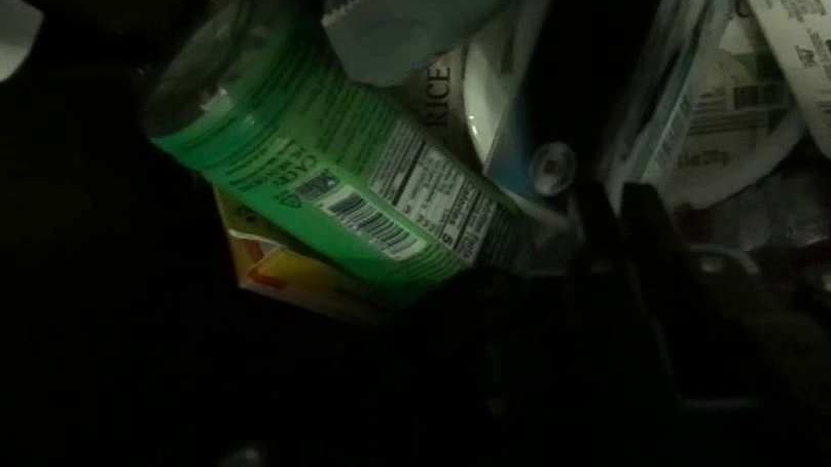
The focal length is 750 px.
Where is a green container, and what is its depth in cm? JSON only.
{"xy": [291, 134], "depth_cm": 24.9}
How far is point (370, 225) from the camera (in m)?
0.282
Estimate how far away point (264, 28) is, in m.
0.241
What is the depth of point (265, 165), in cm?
25.3
